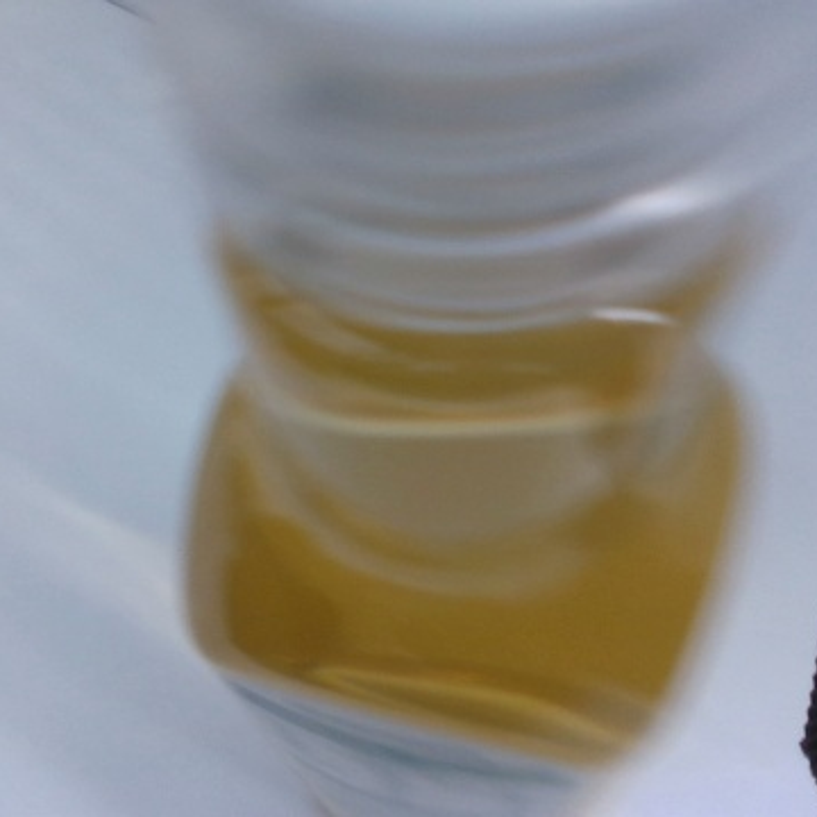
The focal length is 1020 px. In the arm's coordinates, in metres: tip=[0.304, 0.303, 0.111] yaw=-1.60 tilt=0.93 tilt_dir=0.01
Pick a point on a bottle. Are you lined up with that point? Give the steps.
Bottle: at (489, 162)
Where the gripper would land, going straight down: below the image
Offset right in the image: about 0.027 m
Offset up in the image: about 0.190 m
Image right, in the arm's axes = (cos(yaw), sin(yaw)) = (cos(-1.60), sin(-1.60)) = (-0.029, -1.000)
Image up, in the arm's axes = (-sin(yaw), cos(yaw)) = (1.000, -0.029)
Move = offset right * image right + offset up * image up = 0.027 * (-0.029, -1.000) + 0.190 * (1.000, -0.029) = (0.189, -0.033) m
New position = tip + move = (0.304, 0.303) + (0.189, -0.033) = (0.493, 0.270) m
Length of the move = sqrt(0.189^2 + (-0.033)^2) = 0.192 m
Lined up (within 0.02 m)? 0.192 >= 0.02, so no
